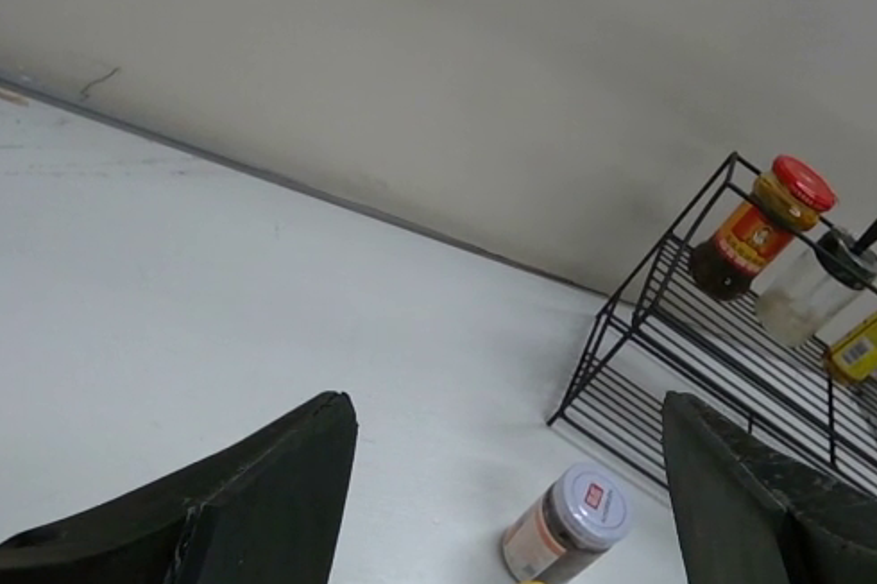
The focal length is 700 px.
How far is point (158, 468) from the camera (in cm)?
44.5
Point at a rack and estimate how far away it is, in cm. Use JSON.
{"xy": [870, 445], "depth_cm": 92.7}
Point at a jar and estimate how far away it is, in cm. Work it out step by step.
Location: (790, 192)
Opposite edges: (700, 287), (815, 171)
Size in pixels = √((815 - 700)² + (287 - 171)²) = 163 px
True size ≈ 14.3 cm
Distance = focal length · true size / size in pixels = 700 · 14.3 / 163 = 61.4 cm
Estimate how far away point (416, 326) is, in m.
0.65
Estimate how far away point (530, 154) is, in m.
0.73
